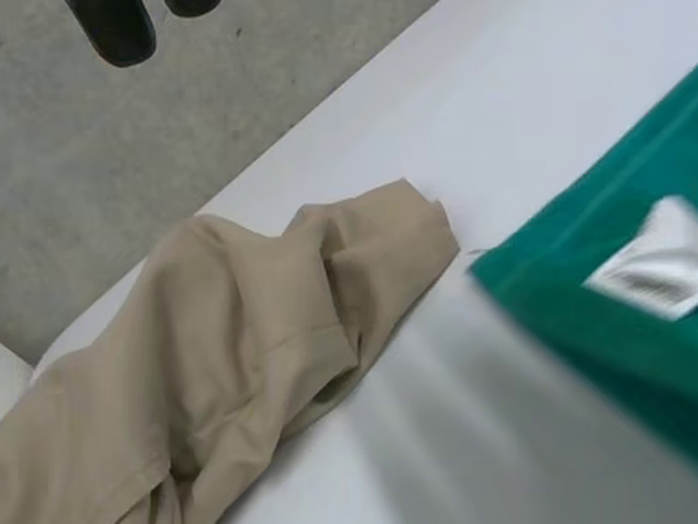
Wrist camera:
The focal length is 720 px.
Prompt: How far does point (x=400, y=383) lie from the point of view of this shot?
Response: approx. 29.4 centimeters

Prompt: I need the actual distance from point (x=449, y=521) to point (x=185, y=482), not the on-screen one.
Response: approx. 11.4 centimeters

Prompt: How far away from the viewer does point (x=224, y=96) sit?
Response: approx. 67.3 centimeters

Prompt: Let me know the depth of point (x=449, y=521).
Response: approx. 22.9 centimeters

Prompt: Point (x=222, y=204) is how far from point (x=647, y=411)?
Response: approx. 50.8 centimeters

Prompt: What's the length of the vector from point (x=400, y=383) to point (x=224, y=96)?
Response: approx. 45.2 centimeters

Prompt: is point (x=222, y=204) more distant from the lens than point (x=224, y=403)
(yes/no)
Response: yes

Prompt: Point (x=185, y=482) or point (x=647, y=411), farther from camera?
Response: point (x=185, y=482)

